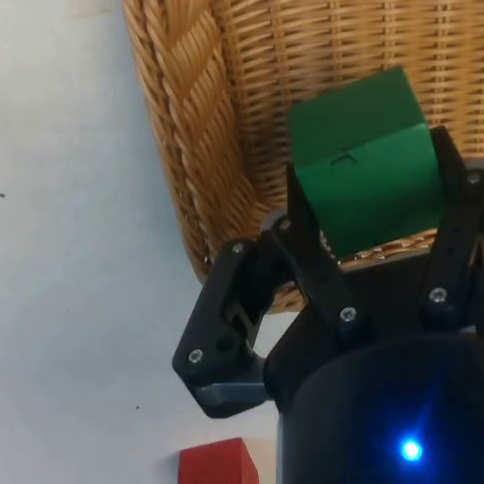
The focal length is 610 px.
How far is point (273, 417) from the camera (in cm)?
46.5
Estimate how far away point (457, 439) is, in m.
0.102
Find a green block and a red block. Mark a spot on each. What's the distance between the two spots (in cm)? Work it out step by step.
Green block: at (380, 148), depth ≈ 19.0 cm
Red block: at (219, 463), depth ≈ 46.0 cm
Difference across the image ≈ 20.6 cm
Depth difference = 46.0 - 19.0 = 27.0 cm
Total distance = sqrt(difference across the image^2 + depth difference^2) = sqrt(20.6^2 + 27.0^2) = 34.0 cm
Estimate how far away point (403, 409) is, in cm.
10.8
